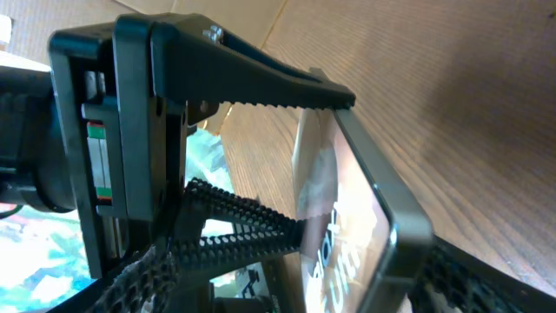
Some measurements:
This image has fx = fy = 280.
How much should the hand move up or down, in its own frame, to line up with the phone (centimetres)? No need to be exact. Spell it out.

three centimetres up

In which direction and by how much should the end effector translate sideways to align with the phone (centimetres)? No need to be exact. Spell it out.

two centimetres to the right

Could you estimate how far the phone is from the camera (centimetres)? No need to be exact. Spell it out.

six centimetres

